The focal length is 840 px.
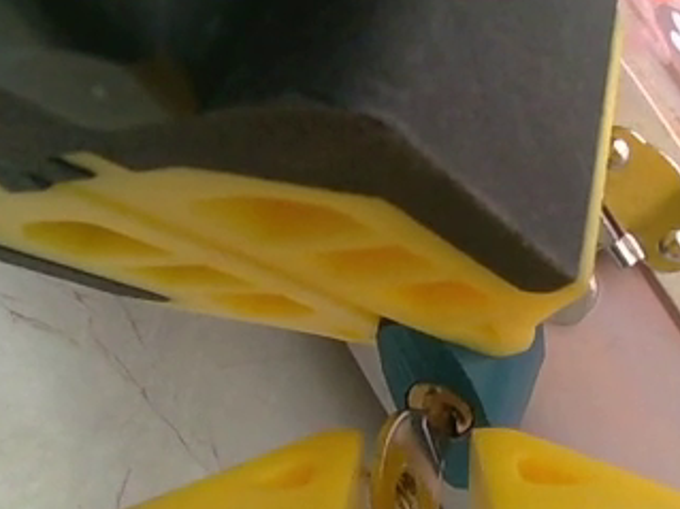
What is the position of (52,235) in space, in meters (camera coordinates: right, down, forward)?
(-0.022, -0.002, 0.067)

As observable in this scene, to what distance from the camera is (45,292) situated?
6.53 inches

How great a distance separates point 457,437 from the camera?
0.099m

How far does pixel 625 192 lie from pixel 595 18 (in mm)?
54

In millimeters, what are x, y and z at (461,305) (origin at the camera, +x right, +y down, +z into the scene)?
(11, 5, 76)

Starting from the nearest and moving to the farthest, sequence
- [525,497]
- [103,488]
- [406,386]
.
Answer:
[525,497], [406,386], [103,488]

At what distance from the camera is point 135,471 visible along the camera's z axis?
162 mm

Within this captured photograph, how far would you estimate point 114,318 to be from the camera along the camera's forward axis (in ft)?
0.560

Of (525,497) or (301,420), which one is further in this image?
(301,420)

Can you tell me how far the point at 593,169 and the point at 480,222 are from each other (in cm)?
2.2

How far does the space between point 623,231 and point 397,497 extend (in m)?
0.054

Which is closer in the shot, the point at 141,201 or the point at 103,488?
the point at 141,201

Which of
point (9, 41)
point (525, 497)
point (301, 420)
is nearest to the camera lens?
point (9, 41)

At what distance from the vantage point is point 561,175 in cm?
6.1

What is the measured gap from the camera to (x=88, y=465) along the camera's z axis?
0.159 m

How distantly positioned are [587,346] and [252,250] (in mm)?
86

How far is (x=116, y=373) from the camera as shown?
16.7cm

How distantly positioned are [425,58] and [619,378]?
102 mm

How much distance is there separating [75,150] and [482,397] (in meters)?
0.062

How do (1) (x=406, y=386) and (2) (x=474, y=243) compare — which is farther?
(1) (x=406, y=386)

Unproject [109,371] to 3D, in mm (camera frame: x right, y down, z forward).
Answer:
(-43, 22, 166)

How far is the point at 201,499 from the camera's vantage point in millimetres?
79

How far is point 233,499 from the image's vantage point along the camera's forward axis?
0.078 metres
